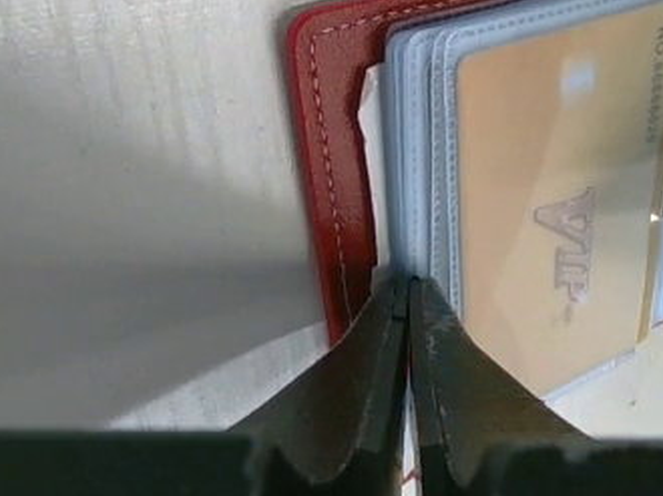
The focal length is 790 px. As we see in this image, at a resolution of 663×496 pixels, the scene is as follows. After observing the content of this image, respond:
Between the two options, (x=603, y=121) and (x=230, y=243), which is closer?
(x=230, y=243)

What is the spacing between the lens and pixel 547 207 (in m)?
0.150

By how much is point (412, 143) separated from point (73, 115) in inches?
2.10

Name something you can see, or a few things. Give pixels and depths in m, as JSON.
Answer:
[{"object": "tan card", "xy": [563, 191], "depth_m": 0.151}]

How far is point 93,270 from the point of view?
0.117 metres

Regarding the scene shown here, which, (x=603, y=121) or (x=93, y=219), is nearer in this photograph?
(x=93, y=219)

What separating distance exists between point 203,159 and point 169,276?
19 mm

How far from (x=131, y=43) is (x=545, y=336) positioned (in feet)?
0.337

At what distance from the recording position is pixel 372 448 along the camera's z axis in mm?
73

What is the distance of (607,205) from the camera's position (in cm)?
16.0

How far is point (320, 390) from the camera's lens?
0.302ft

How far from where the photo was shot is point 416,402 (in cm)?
8.7

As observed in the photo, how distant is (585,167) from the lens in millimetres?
151

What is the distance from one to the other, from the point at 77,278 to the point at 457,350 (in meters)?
0.055

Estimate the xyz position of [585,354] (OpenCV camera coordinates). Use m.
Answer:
(0.058, 0.024, 0.175)

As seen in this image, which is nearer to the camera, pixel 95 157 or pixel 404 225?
pixel 95 157

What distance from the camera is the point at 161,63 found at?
11.2 centimetres

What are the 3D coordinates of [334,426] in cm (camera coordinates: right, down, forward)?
(0.0, 1.8, 8.0)
